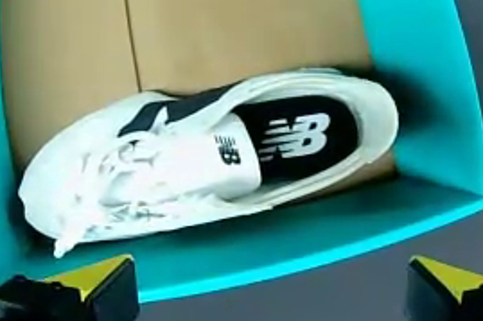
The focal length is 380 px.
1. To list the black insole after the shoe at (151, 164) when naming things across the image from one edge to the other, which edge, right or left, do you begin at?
Left.
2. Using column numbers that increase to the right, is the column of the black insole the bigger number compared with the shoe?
Yes.
